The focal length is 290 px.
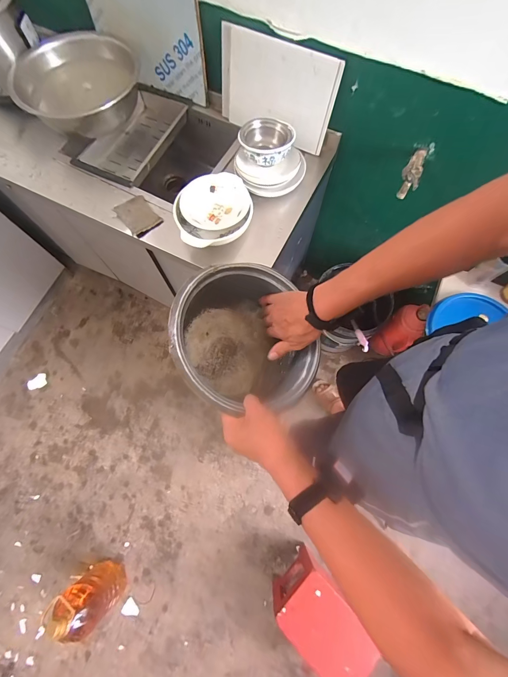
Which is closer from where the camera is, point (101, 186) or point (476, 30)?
point (476, 30)

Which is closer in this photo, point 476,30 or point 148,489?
point 476,30

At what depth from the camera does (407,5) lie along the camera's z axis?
2.183 feet

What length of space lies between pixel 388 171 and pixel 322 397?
0.94 m

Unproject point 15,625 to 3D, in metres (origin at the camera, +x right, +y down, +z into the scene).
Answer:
(-0.974, 1.171, 1.201)

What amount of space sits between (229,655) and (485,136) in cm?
189.6

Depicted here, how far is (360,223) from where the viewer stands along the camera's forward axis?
1.10m

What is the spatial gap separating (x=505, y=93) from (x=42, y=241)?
1716 mm

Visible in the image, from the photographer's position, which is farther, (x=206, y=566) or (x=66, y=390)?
(x=66, y=390)

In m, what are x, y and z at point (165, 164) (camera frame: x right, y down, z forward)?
(-0.347, -0.684, 1.154)

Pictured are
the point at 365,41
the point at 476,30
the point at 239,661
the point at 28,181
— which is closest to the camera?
the point at 476,30

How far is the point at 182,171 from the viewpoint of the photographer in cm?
115.9

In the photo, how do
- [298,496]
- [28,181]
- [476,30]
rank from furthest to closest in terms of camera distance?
[28,181], [476,30], [298,496]

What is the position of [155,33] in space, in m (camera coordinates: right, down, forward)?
(-0.275, -0.857, 0.825)

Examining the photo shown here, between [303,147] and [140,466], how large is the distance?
4.652ft

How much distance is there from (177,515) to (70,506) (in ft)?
1.61

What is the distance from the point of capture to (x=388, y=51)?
785mm

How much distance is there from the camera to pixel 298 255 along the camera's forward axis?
1.06m

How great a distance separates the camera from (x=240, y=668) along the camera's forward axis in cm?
112.7

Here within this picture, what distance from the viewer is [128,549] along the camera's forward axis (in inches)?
49.37

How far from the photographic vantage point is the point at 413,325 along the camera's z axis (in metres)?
1.19

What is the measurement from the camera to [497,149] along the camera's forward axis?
2.430 ft

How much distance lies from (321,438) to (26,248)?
156.4cm
